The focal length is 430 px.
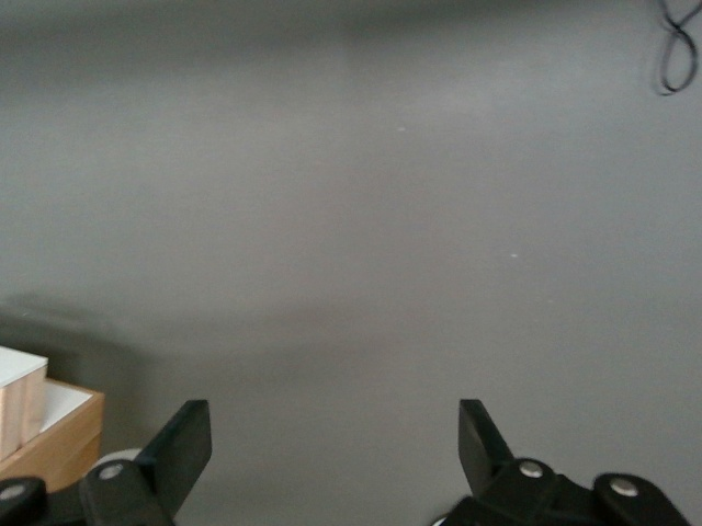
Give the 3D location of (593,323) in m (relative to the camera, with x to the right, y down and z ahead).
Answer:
(0.344, 0.085, 0.604)

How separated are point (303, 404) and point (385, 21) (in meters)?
0.568

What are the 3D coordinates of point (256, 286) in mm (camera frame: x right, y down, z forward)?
(-148, 33, 641)

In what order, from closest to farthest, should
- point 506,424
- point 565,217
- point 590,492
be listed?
1. point 590,492
2. point 565,217
3. point 506,424

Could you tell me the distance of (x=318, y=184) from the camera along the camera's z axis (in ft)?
1.958

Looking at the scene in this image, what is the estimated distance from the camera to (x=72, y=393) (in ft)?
2.206

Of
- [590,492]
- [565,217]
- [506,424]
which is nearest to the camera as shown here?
[590,492]

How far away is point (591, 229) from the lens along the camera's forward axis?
0.575 metres

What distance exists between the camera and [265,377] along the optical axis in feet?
2.212

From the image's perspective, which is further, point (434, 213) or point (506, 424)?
point (506, 424)

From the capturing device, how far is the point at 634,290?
0.588 meters

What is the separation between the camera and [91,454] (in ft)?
2.328

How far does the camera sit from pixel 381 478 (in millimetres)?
696

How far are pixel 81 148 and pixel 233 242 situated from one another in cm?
26.2

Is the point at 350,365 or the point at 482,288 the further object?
the point at 350,365

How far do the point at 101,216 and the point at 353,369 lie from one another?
0.450m

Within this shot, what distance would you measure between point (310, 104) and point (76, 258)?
1.440ft

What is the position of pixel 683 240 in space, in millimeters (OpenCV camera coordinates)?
(445, -33, 566)

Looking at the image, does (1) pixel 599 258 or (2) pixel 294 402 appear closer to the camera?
(1) pixel 599 258

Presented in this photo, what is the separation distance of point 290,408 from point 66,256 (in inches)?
16.79

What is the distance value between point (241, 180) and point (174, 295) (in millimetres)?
212

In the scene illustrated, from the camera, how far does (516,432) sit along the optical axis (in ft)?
2.144

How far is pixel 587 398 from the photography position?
2.067 feet
